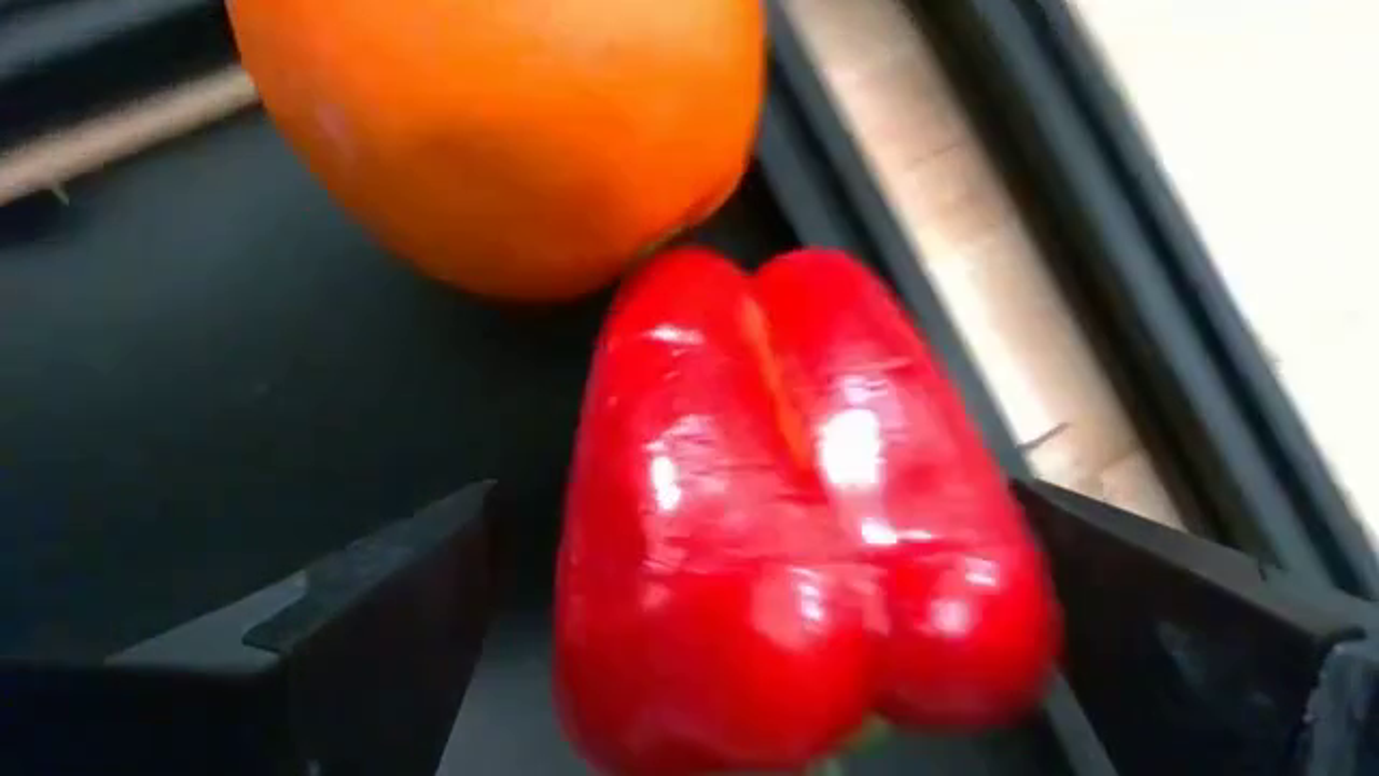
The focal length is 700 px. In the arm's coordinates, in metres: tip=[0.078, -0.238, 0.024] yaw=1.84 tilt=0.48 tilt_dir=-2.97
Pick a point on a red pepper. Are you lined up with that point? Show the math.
Red pepper: pixel (806, 591)
Where the gripper would land: (769, 509)
Error right in the image ≈ -0.001 m
Error up in the image ≈ -0.007 m
Image right, in the arm's axes = (cos(yaw), sin(yaw)) = (cos(1.84), sin(1.84)) = (-0.266, 0.964)
Image up, in the arm's axes = (-sin(yaw), cos(yaw)) = (-0.964, -0.266)
Move = error right * image right + error up * image up = -0.001 * (-0.266, 0.964) + (-0.007) * (-0.964, -0.266) = (0.007, 0.001) m
Target = tip + move = (0.078, -0.238) + (0.007, 0.001) = (0.085, -0.237) m
Length of the move = sqrt(0.007^2 + 0.001^2) = 0.007 m
Lined up (within 0.02 m)? 0.007 < 0.02, so yes
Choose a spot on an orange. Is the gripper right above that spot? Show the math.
Orange: pixel (524, 130)
Where the gripper would land: (769, 509)
Error right in the image ≈ -0.035 m
Error up in the image ≈ 0.047 m
Image right, in the arm's axes = (cos(yaw), sin(yaw)) = (cos(1.84), sin(1.84)) = (-0.266, 0.964)
Image up, in the arm's axes = (-sin(yaw), cos(yaw)) = (-0.964, -0.266)
Move = error right * image right + error up * image up = -0.035 * (-0.266, 0.964) + 0.047 * (-0.964, -0.266) = (-0.036, -0.046) m
Target = tip + move = (0.078, -0.238) + (-0.036, -0.046) = (0.042, -0.284) m
Length of the move = sqrt((-0.036)^2 + (-0.046)^2) = 0.058 m
Lined up (within 0.02 m)? 0.058 >= 0.02, so no
